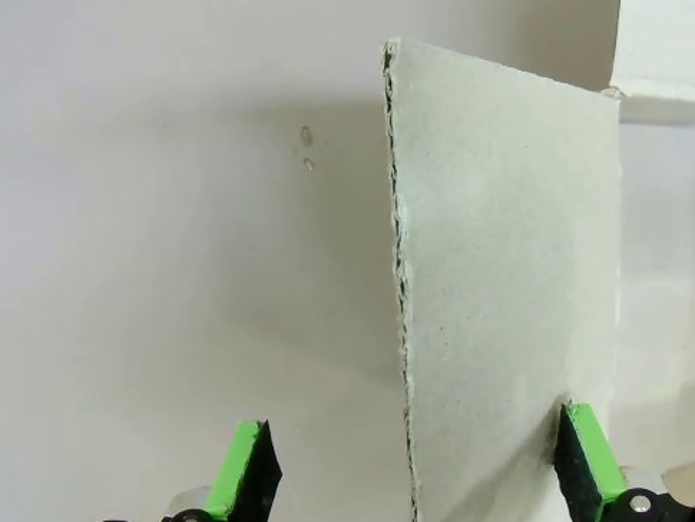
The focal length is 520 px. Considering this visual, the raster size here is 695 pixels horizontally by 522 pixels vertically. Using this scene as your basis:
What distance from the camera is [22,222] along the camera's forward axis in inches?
9.82

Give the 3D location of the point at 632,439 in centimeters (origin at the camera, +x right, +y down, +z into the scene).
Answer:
(19.1, 12.0, 30.0)

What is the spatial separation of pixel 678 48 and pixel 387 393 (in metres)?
0.223

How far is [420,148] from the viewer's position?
0.320 feet

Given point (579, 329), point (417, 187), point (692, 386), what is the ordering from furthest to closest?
point (692, 386)
point (579, 329)
point (417, 187)

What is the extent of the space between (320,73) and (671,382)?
0.292 m

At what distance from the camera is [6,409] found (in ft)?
0.876

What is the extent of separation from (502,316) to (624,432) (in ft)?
0.839

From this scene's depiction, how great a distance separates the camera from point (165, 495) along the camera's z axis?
284 mm

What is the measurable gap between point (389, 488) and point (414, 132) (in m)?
0.255

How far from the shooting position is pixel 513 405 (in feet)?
0.397

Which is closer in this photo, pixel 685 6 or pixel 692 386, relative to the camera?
pixel 685 6

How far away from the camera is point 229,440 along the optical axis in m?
0.280

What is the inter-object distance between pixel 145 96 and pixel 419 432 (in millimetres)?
219

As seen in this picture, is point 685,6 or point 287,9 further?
point 287,9

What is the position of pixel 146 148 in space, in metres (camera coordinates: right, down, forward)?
(-0.103, -0.057, 0.249)

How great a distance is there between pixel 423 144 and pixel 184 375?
8.63 inches

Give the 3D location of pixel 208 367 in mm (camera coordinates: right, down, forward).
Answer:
(-76, 57, 271)

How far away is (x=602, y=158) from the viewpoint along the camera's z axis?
0.143 m

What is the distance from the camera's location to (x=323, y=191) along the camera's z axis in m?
0.260

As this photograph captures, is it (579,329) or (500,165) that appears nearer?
(500,165)

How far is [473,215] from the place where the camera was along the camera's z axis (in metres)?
0.107

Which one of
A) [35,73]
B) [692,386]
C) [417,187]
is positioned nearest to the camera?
[417,187]
